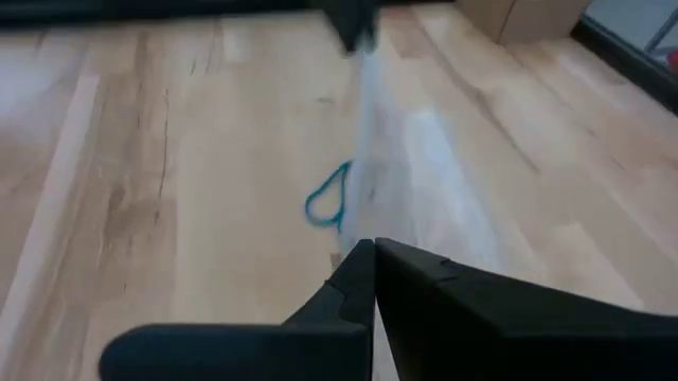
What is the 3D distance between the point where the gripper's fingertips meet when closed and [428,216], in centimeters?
13.8

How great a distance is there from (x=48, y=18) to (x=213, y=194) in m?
0.307

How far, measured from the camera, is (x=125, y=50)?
1.127 ft

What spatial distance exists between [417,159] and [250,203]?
0.132m

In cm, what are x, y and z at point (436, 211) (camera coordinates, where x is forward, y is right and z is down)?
(24.1, 6.8, 1.3)

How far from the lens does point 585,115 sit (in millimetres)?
319

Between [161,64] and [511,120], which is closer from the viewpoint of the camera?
[511,120]

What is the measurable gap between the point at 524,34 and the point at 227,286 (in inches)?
16.27

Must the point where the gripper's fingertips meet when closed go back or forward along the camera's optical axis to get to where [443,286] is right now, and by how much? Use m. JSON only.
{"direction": "back", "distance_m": 0.048}

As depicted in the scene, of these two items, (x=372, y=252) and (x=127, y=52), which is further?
(x=127, y=52)

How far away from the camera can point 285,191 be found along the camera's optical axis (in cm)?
24.4

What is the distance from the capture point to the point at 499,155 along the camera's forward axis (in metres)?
0.279

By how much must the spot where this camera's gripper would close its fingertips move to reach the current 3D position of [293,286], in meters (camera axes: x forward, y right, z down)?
(0.092, -0.038, 0.037)

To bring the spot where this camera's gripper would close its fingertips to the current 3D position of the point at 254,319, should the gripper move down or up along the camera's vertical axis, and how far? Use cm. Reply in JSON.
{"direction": "down", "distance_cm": 5.1}

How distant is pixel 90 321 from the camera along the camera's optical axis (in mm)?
182

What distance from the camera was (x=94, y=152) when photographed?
0.257m

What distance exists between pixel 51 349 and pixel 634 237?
0.360m

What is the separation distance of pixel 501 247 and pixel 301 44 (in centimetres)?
28.2

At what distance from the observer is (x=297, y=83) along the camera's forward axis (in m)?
0.325

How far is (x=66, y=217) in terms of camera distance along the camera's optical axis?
0.724 feet

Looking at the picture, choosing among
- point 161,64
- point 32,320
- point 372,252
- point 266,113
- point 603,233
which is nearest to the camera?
point 372,252

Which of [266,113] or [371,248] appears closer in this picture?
[371,248]

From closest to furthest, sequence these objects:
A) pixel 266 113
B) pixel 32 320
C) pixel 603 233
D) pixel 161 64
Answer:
pixel 32 320 < pixel 603 233 < pixel 266 113 < pixel 161 64

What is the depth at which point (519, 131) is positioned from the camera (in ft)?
0.979

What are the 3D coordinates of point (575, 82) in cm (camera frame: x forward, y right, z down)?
(35.4, 24.5, -11.5)

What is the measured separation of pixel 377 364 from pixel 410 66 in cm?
28.7

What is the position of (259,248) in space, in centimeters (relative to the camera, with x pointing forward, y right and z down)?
(21.6, -5.1, 3.5)
